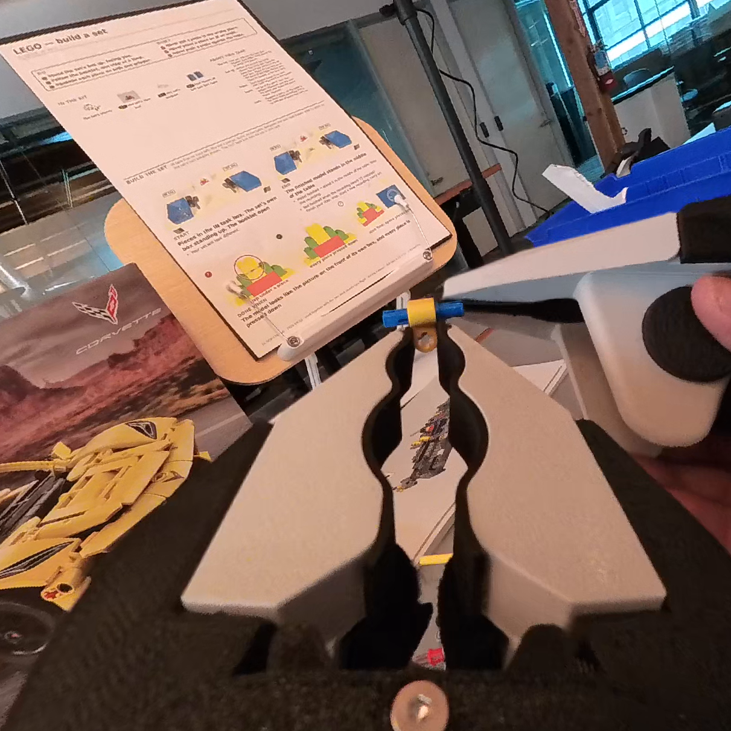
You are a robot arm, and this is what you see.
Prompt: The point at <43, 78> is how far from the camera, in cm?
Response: 57.3

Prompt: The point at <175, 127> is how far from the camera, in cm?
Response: 57.9

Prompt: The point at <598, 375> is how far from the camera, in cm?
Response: 14.5

